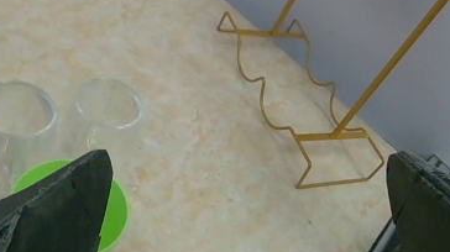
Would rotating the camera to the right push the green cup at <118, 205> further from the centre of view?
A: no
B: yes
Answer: B: yes
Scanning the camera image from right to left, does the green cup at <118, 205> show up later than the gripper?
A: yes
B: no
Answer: A: yes
